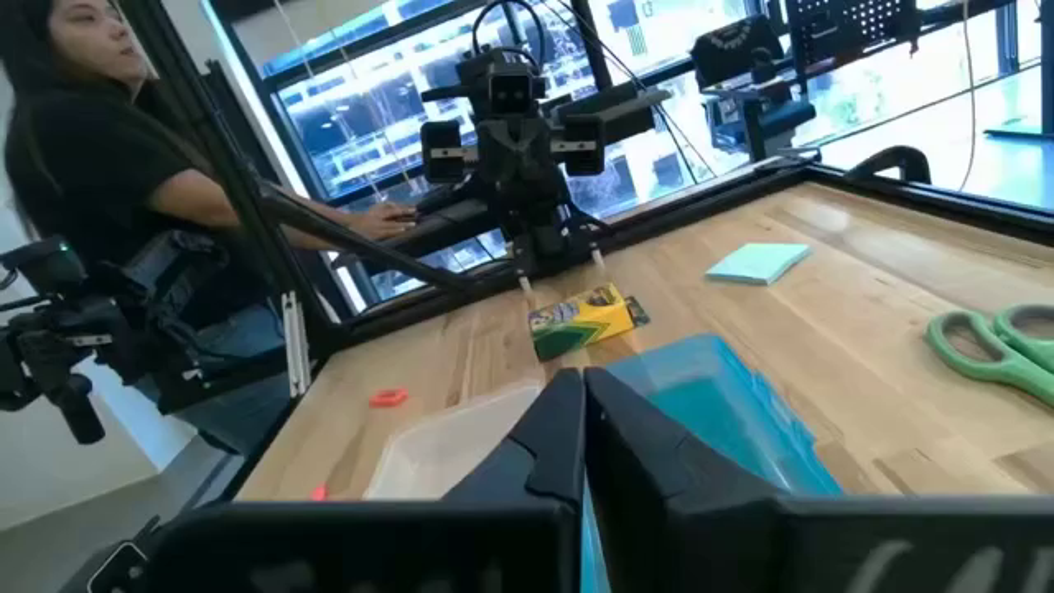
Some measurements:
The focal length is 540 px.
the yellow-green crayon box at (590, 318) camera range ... 52.9 cm.
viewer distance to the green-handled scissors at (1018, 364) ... 30.8 cm.
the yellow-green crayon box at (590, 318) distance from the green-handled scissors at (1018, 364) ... 31.8 cm.
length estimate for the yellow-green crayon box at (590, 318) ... 9.9 cm.
